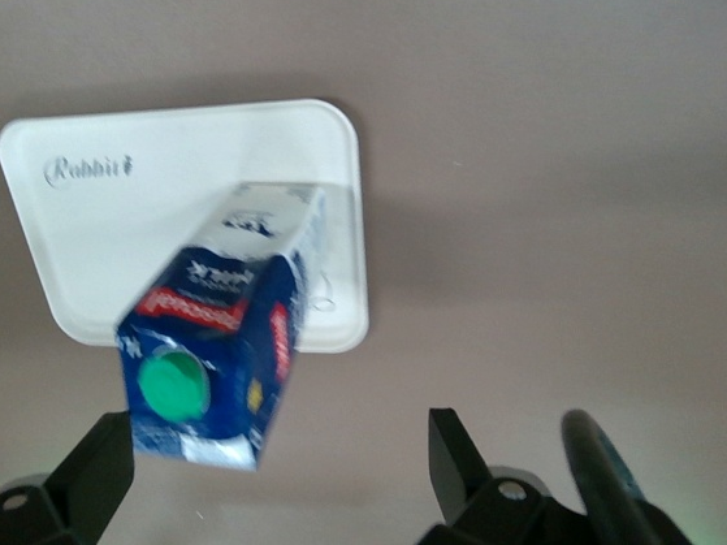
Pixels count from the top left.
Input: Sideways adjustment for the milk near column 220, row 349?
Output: Roughly 3.0 cm to the left for the milk near column 220, row 349.
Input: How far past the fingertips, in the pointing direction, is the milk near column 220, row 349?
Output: The milk near column 220, row 349 is 6.1 cm ahead.
